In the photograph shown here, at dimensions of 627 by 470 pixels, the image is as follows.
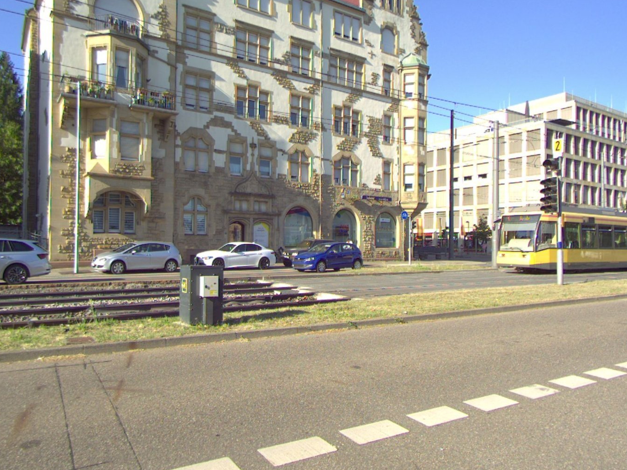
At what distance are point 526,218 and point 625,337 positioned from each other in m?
17.6

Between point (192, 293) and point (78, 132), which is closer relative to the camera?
point (192, 293)

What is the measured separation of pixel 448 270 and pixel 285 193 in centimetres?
1298

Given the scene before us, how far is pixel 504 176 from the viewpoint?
77099 mm

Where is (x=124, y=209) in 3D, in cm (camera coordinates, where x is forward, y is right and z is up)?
(2494, -1070, 141)

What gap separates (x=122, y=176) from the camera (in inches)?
916

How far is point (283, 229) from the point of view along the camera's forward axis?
3204 centimetres

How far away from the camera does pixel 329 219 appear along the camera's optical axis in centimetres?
3374

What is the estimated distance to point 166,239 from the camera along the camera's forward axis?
2597cm

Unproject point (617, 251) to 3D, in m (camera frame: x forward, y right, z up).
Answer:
(27.59, 16.85, -0.86)

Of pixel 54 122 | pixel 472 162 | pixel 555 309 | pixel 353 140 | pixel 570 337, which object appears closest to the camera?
pixel 570 337

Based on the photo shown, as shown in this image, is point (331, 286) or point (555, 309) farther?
point (331, 286)

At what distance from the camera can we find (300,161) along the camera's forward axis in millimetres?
32336

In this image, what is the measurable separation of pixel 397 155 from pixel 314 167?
848cm

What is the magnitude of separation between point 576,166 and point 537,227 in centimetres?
6411

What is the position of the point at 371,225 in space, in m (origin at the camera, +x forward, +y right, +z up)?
(36.17, 4.37, 0.69)

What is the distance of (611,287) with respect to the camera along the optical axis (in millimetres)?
13392

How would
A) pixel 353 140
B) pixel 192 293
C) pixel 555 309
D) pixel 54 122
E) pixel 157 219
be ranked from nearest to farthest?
pixel 192 293 → pixel 555 309 → pixel 54 122 → pixel 157 219 → pixel 353 140

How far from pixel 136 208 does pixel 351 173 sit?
661 inches

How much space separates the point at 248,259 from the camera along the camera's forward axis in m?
24.7

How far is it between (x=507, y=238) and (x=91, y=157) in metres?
22.4

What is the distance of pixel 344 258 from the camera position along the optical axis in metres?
23.3

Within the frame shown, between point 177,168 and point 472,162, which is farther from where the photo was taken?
point 472,162
